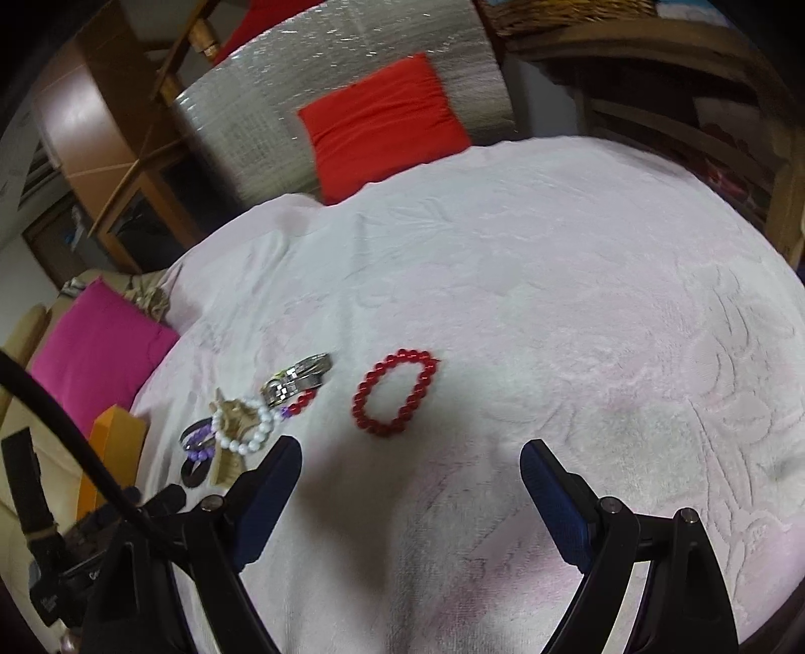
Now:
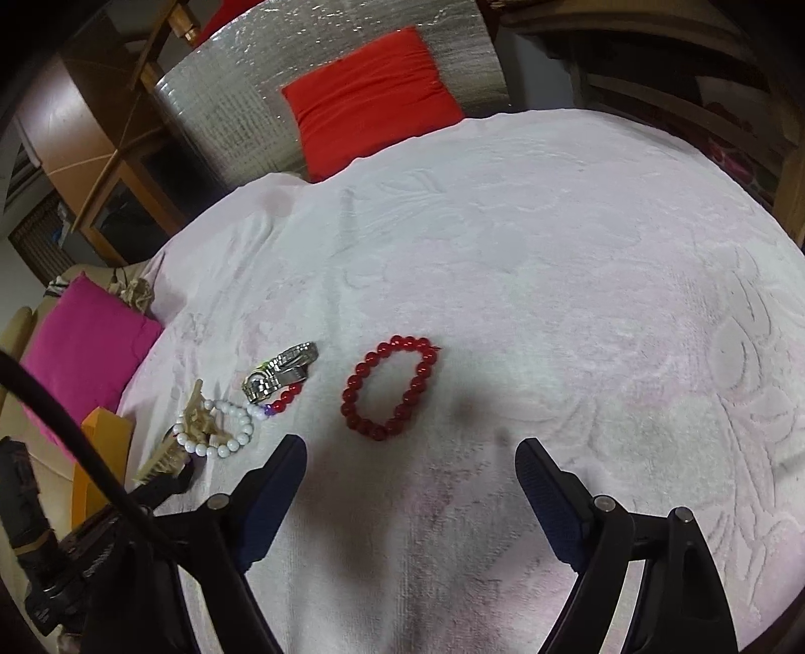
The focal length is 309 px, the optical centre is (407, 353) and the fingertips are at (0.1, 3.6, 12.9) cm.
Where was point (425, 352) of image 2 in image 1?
[426, 363]
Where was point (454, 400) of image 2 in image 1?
[449, 404]
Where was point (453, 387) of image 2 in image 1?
[449, 393]
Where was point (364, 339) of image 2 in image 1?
[374, 352]
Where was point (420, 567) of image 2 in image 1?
[416, 547]
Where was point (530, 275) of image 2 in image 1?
[521, 298]
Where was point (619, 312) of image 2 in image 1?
[600, 329]
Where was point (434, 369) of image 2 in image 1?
[434, 378]
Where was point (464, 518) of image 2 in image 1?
[455, 504]
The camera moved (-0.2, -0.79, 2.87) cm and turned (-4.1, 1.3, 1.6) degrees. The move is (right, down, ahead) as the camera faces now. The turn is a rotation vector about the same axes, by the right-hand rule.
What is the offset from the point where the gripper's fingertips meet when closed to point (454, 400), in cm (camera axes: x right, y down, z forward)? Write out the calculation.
In image 1: (449, 404)
Lens distortion: small
With the camera's turn undone = (449, 404) rotated by (4.1, -1.3, -1.6) degrees = (443, 380)
Parallax in y = 380 - 400 = -20 px
Pixels from centre = 380 - 353 = 27 px
Depth = (focal length * move down - pixels from centre * move ahead) / parallax = (309 * (-0.79) - 27 * 2.87) / (-20) = (-244.11 - 77.49) / (-20) = -321.6 / (-20) = 16.1 cm
Right of the camera = (x - centre x) * depth / focal length = (454 - 407) * 16.1 / 309 = 2.4 cm
Down from the camera = (y - centre y) * depth / focal length = (400 - 353) * 16.1 / 309 = 2.4 cm
Offset = (right, down, depth) - fingertips = (2.4, 2.4, 16.1) - (0.1, 3.6, 12.9) = (2.3, -1.2, 3.2) cm
Is that point where the fingertips would close? no
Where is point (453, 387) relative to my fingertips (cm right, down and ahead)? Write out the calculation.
In image 1: (449, 393)
Lens distortion: small
With the camera's turn undone = (449, 393) rotated by (4.1, -1.3, -1.6) degrees = (442, 370)
Parallax in y = 370 - 387 = -17 px
Pixels from centre = 370 - 353 = 17 px
Depth = (focal length * move down - pixels from centre * move ahead) / parallax = (309 * (-0.79) - 17 * 2.87) / (-17) = (-244.11 - 48.79) / (-17) = -292.9 / (-17) = 17.2 cm
Right of the camera = (x - centre x) * depth / focal length = (453 - 407) * 17.2 / 309 = 2.6 cm
Down from the camera = (y - centre y) * depth / focal length = (387 - 353) * 17.2 / 309 = 1.9 cm
Offset = (right, down, depth) - fingertips = (2.6, 1.9, 17.2) - (0.1, 3.6, 12.9) = (2.5, -1.7, 4.3) cm
Is that point where the fingertips would close? no
